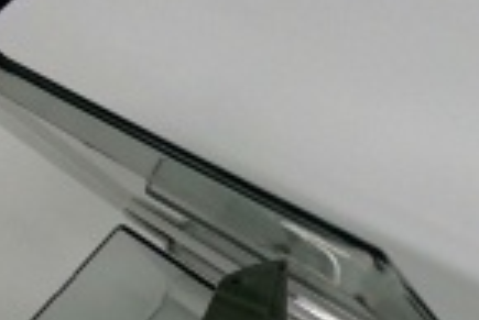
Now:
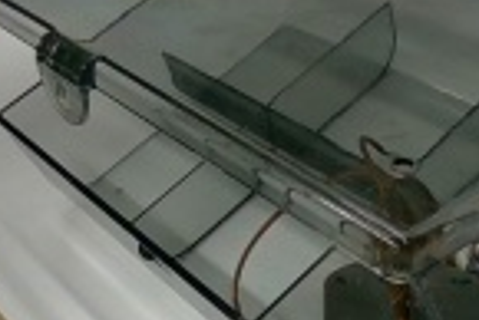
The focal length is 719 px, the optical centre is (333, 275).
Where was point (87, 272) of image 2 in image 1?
out of view
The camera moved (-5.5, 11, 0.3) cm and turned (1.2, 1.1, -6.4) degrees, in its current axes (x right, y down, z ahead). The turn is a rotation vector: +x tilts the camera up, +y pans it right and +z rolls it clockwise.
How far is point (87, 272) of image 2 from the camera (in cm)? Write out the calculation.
Same point in image 1: out of view, so can't triangulate
Estimated depth ~ 24.4 cm
